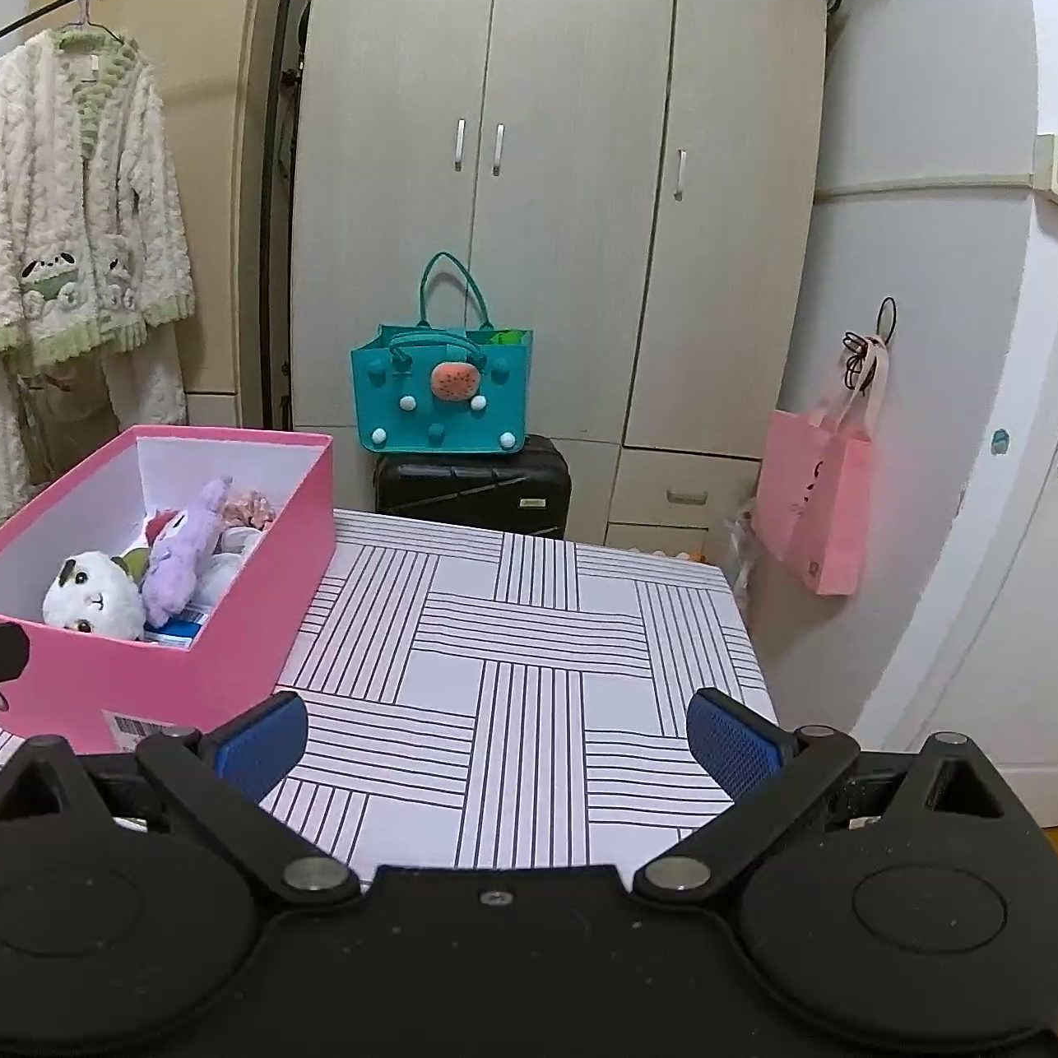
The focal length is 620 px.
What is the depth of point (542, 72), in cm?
87.7
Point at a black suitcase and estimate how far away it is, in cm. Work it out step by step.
Position in the image: (475, 486)
Edges: (377, 463), (572, 491)
Apparent size = sqrt((572 - 377)**2 + (491 - 463)**2) = 197 px
Real size ~ 35.5 cm
Depth = focal length * real size / apparent size = 620 * 35.5 / 197 = 111.7 cm
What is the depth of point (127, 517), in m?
0.496
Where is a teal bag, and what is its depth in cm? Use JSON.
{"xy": [442, 392], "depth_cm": 98.5}
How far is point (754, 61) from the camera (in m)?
0.839
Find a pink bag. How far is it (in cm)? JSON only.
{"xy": [818, 506], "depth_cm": 92.6}
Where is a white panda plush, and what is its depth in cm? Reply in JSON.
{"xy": [92, 602], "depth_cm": 31.9}
